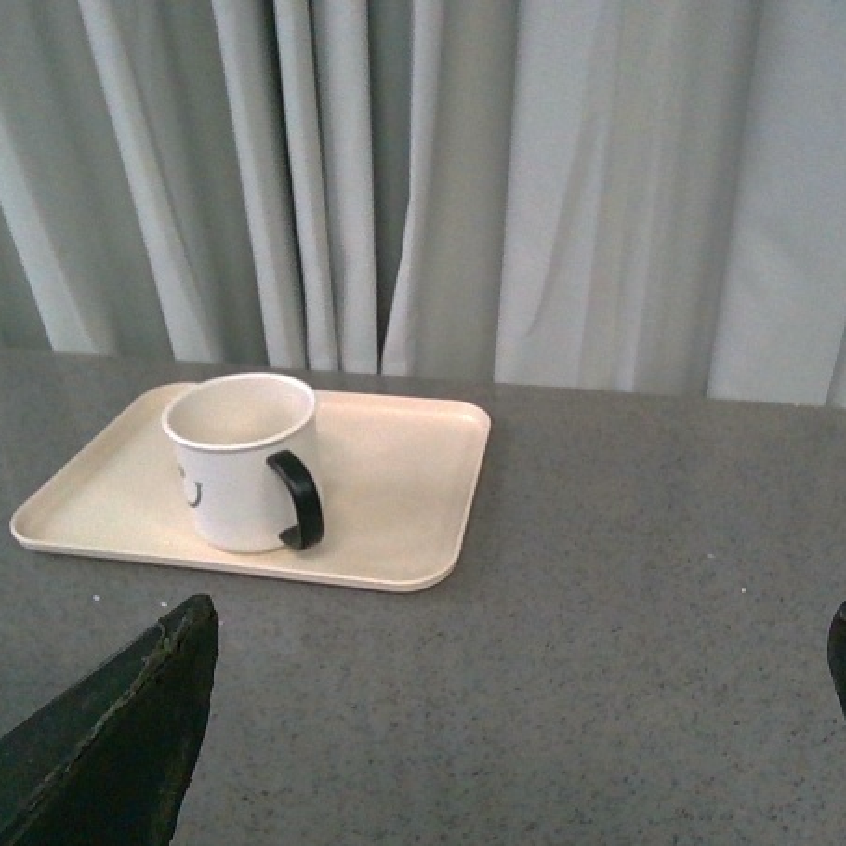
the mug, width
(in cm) Around 8.2cm
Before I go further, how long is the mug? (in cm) Around 12.0cm
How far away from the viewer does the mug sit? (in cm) Around 50.9cm
